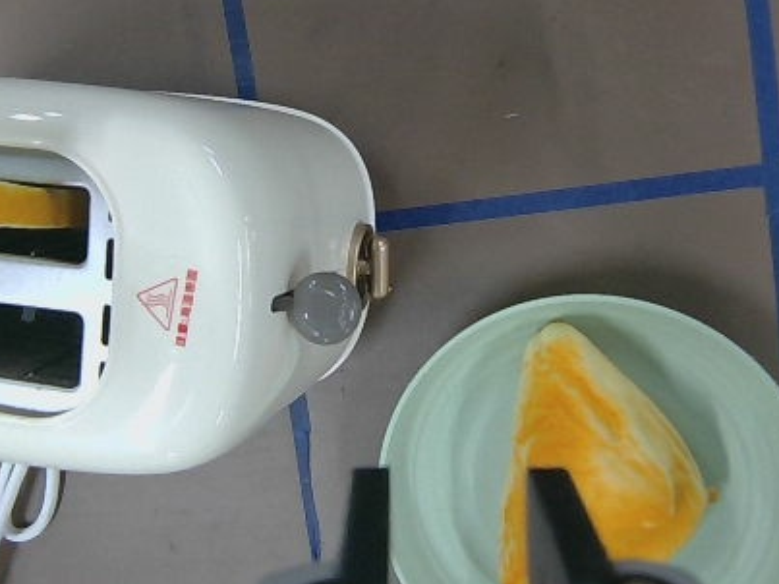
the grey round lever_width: 2.3 cm
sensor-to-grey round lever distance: 29.0 cm
